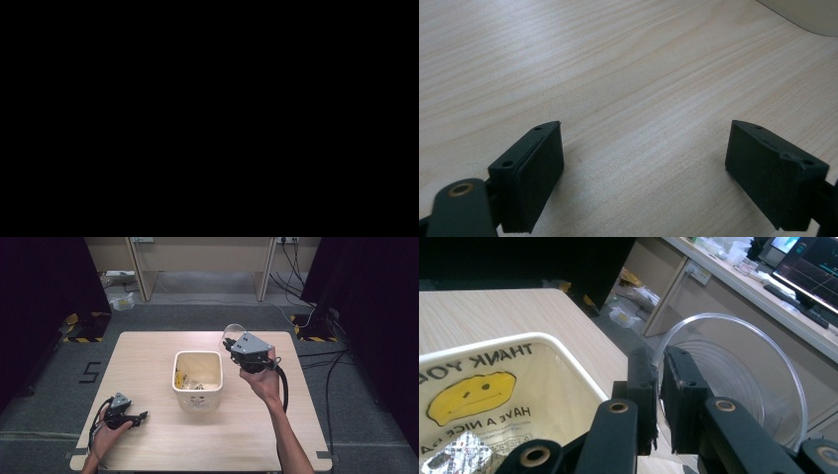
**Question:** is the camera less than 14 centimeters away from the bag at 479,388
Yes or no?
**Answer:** no

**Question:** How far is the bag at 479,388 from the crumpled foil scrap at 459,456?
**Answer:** Close to 8.1 centimeters.

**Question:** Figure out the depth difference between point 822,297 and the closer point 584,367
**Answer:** Point 822,297 sits 97.3 centimeters further back.

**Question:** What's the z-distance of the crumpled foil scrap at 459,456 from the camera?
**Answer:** 27.6 centimeters from the camera.

